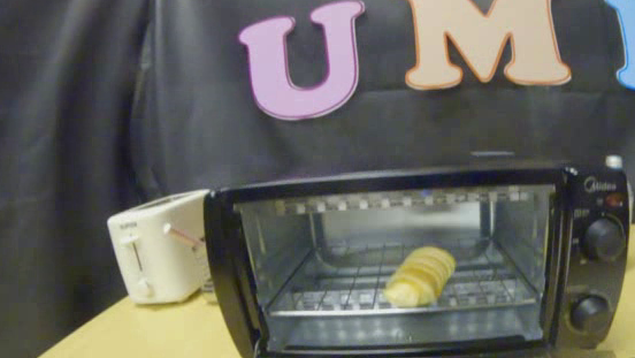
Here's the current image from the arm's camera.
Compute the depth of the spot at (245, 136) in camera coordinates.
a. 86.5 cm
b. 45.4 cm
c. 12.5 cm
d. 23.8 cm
a. 86.5 cm
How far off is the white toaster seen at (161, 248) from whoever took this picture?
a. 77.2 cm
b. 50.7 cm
b. 50.7 cm
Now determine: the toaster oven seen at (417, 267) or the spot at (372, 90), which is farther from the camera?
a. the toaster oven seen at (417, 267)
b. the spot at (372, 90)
b. the spot at (372, 90)
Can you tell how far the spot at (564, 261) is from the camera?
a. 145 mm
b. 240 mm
b. 240 mm
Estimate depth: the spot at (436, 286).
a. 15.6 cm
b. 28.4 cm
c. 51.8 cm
b. 28.4 cm
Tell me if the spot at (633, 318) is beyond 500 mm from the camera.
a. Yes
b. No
b. No
